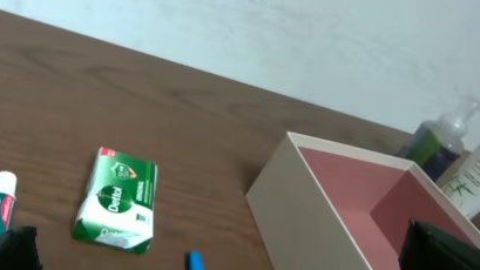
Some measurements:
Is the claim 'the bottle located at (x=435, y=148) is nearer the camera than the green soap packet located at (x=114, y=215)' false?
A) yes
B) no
A)
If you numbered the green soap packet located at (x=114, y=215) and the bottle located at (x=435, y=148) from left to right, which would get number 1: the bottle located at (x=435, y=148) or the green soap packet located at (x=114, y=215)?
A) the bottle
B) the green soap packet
B)
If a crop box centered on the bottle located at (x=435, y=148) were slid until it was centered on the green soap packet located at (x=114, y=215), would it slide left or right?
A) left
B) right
A)
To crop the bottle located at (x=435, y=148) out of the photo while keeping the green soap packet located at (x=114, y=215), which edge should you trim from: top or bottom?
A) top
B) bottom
A)
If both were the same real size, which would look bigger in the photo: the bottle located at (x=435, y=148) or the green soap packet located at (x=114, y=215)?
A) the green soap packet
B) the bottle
A)
